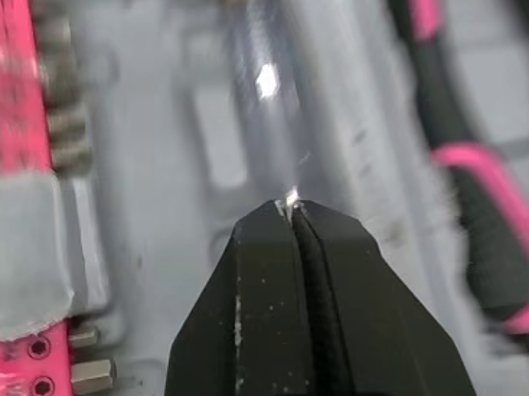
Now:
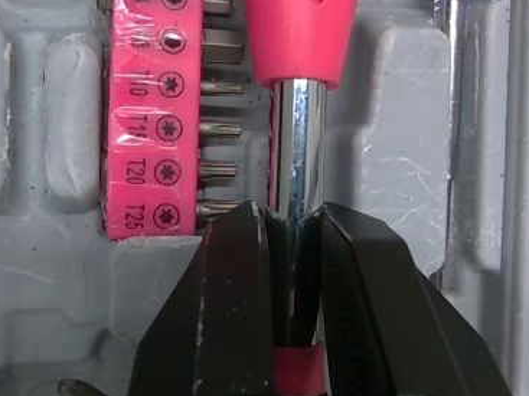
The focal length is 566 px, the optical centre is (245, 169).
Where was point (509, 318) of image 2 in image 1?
out of view
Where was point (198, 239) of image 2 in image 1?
out of view
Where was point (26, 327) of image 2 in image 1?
out of view
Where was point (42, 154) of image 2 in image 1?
out of view
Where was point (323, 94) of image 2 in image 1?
out of view
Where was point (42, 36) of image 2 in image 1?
out of view
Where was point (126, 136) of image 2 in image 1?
out of view
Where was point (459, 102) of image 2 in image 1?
hidden
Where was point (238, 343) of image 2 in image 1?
on the gripper
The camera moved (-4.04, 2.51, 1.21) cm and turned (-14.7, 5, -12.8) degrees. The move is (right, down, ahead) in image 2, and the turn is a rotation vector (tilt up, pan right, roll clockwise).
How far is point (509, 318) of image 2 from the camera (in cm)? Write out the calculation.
In image 1: out of view, so can't triangulate
Depth ≈ 10.9 cm
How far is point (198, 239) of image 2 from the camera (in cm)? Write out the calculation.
In image 1: out of view, so can't triangulate
Depth ≈ 9.6 cm
